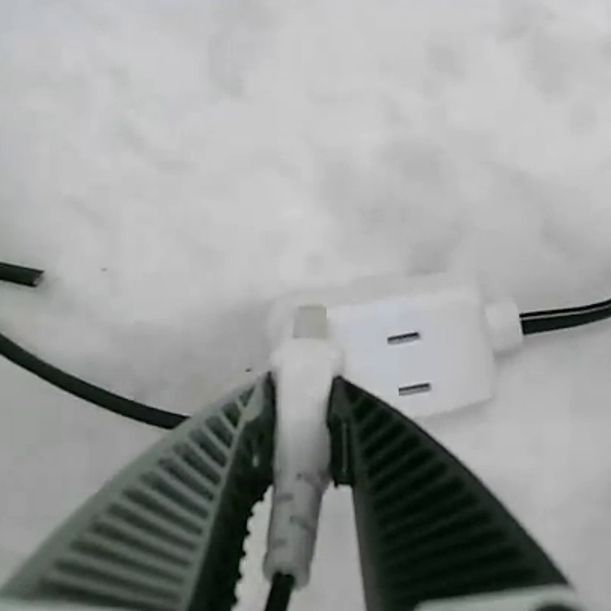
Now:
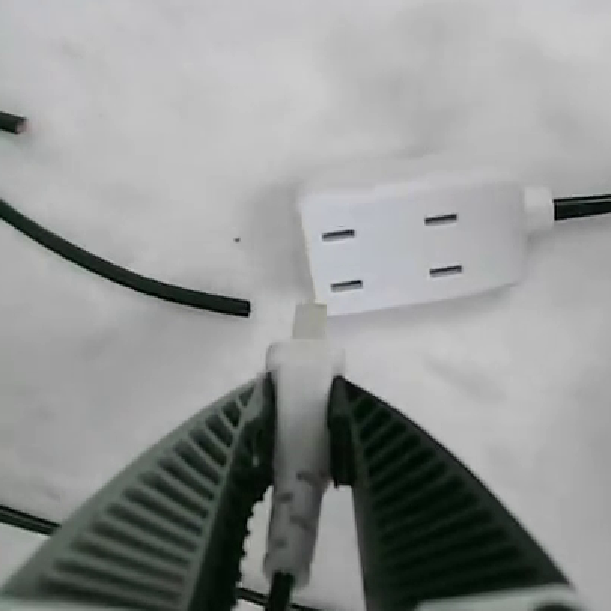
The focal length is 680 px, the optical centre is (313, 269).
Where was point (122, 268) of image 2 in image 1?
[133, 399]
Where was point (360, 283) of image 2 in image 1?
hidden
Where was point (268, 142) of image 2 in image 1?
[260, 279]
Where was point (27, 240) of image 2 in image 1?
[45, 377]
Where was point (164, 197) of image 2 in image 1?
[168, 333]
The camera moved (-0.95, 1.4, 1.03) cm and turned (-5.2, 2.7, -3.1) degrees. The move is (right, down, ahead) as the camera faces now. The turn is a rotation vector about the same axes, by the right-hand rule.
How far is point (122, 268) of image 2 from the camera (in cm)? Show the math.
Match in image 1: (133, 399)
Lens distortion: small
Without the rotation = (133, 399) rotated by (5.2, -2.7, 3.1) degrees = (96, 327)
Shift in y = 327 - 268 = 59 px
Pixels from centre = 327 - 269 = 58 px
Depth = (focal length × move down - pixels from centre × move ahead) / shift = (680 × 1.4 - 58 × 1.03) / 59 = (952 - 59.74) / 59 = 892.26 / 59 = 15.1 cm
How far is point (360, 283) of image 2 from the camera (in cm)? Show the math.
Match in image 1: hidden, so can't triangulate
Estimated depth ≈ 15.2 cm
